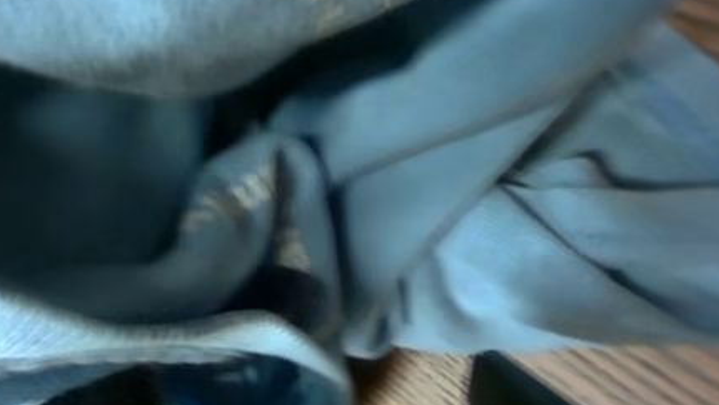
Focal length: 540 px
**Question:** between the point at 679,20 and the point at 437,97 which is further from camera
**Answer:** The point at 679,20 sits farther back.

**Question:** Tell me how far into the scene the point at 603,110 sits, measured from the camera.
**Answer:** Roughly 101 mm from the viewpoint.

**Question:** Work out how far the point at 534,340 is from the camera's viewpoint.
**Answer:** Looks like 110 mm.

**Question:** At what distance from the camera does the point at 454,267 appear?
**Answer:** Approximately 107 mm.

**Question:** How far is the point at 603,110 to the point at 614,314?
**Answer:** They're about 37 mm apart.

